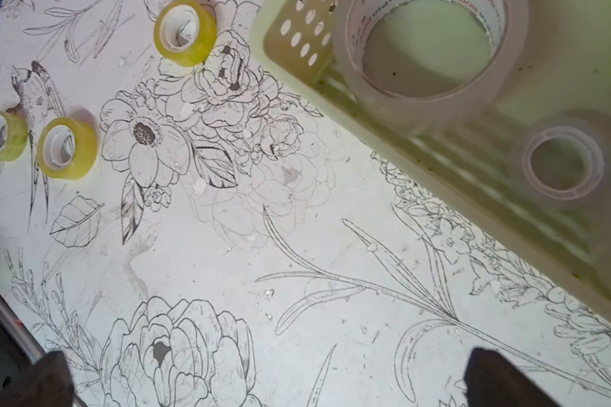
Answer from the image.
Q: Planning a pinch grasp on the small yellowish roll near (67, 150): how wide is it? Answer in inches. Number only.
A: 2.0
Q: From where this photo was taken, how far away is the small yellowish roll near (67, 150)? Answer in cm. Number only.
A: 35.7
